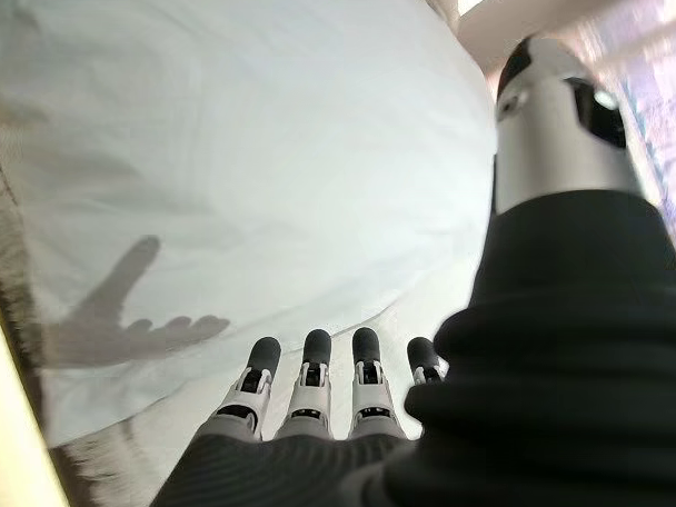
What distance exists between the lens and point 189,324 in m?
0.319

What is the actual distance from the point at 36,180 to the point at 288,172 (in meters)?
0.224

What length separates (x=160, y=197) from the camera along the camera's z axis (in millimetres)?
297

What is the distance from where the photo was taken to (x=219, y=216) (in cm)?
30.3

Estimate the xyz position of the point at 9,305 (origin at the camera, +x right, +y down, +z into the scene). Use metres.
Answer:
(-0.318, 0.050, 0.327)

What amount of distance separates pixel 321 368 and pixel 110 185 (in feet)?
0.863

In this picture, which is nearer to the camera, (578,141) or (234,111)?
(578,141)

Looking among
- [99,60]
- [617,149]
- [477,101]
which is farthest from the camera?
[477,101]

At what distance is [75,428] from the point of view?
31.0cm

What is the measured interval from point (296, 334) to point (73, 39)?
31.9cm

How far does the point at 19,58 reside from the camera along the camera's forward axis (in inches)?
10.98

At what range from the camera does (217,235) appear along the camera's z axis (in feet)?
1.006

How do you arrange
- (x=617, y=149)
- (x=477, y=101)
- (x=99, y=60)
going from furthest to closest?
(x=477, y=101)
(x=99, y=60)
(x=617, y=149)

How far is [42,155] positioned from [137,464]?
285 mm

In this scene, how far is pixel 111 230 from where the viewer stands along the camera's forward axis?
0.307 m

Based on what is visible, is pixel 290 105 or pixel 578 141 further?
pixel 290 105

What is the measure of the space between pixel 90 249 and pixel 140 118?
5.02 inches

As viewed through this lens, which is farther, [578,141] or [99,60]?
[99,60]

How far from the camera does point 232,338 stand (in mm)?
326

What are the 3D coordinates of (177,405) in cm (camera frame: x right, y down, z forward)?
(-14.9, 14.0, 31.3)

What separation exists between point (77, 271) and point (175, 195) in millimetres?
119

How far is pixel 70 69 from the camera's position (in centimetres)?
28.0

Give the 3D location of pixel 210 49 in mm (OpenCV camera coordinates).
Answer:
(-116, -186, 312)
